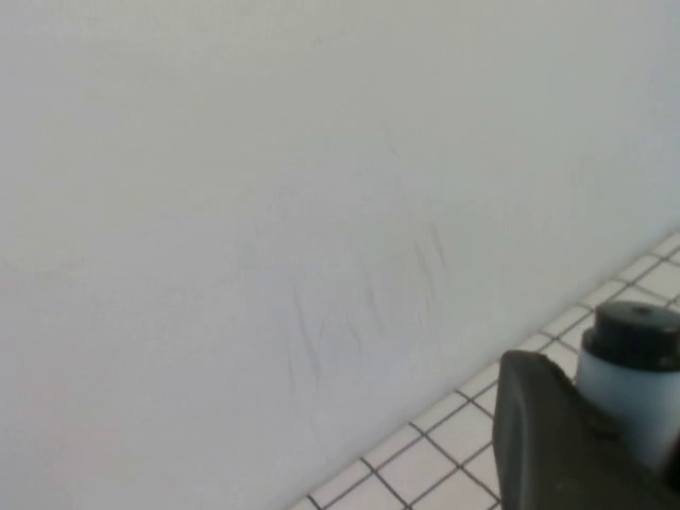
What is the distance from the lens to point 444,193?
1.424ft

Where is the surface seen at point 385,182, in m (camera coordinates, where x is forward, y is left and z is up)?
(0.400, -0.032, 0.051)

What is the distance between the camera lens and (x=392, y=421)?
493mm

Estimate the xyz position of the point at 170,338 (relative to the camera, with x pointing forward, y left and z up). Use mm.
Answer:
(346, 88, -40)

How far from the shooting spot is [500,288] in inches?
19.94

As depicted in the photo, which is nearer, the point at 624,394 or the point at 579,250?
the point at 624,394

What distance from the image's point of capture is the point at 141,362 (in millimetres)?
341

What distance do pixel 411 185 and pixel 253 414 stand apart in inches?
6.97

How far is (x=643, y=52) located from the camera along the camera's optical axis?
0.504 metres

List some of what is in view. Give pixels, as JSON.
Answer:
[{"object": "white marker pen", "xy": [636, 388]}]

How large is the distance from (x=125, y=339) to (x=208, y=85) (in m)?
0.134

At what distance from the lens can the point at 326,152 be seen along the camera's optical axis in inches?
14.28

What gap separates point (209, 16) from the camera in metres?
0.297

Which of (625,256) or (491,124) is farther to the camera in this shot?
(625,256)

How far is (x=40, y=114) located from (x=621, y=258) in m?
0.497

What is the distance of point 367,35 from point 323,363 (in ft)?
0.675

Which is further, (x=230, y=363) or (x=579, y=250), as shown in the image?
(x=579, y=250)

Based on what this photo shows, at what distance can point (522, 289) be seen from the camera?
523mm
